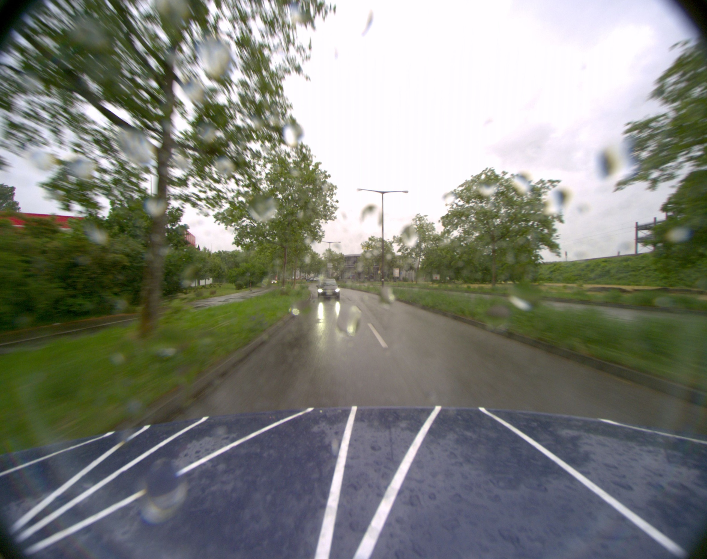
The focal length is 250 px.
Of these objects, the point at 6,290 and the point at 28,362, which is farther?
the point at 6,290

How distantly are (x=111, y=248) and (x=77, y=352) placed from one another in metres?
9.77

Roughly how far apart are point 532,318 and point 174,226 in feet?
97.1

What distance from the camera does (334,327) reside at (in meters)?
8.77

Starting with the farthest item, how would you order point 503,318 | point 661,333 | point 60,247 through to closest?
point 60,247 > point 503,318 > point 661,333

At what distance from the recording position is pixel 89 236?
10661 millimetres

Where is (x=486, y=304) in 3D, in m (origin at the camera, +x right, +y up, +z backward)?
(4.74, -0.79, -8.98)

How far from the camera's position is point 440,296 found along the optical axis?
41.6 ft

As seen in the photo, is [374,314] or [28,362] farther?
[374,314]

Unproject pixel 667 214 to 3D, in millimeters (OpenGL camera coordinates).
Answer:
(30329, 6589, -24085)

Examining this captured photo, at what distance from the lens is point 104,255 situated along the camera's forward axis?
34.1 ft

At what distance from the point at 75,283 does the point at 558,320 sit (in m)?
15.9

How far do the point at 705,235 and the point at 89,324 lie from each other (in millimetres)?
45795

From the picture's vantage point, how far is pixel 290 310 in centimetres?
1203

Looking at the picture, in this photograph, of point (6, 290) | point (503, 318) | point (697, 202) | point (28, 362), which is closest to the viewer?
point (28, 362)

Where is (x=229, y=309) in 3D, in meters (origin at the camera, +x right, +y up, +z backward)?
(-5.77, -1.23, -11.45)

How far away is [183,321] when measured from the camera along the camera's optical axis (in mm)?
5253

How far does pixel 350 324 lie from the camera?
9.10 m

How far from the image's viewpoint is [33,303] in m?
8.46

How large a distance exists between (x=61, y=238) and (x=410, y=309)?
50.3 ft

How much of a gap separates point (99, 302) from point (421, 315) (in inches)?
528

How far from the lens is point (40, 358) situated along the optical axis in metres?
4.75
